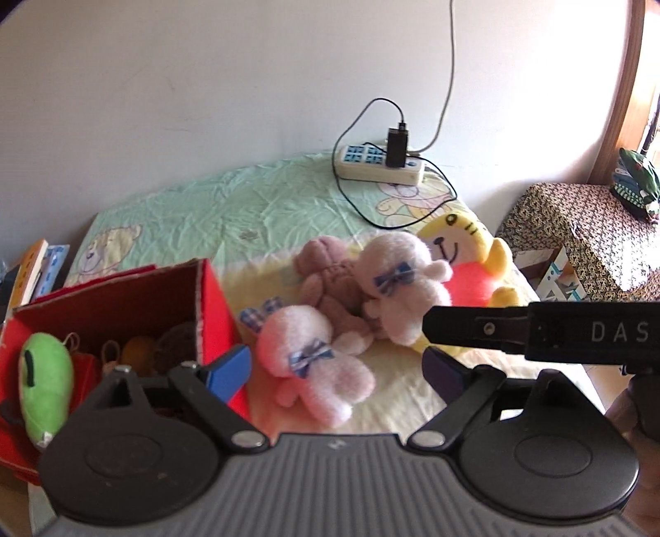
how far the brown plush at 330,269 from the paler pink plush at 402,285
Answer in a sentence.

From the brown plush at 330,269 to the paler pink plush at 402,285 it is 0.102 meters.

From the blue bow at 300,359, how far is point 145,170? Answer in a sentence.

From the blue bow at 300,359 to point 145,170 it is 0.557 meters.

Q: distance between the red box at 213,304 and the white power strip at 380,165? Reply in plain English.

Straight-line distance, the red box at 213,304 to the white power strip at 380,165: 0.414 meters.

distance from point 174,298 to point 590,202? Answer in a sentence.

A straight line from point 174,298 to point 590,202 would be 1.171 meters long.

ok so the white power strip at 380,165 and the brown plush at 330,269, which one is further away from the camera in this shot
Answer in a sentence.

Of the white power strip at 380,165 and the brown plush at 330,269, the one with the larger depth is the white power strip.

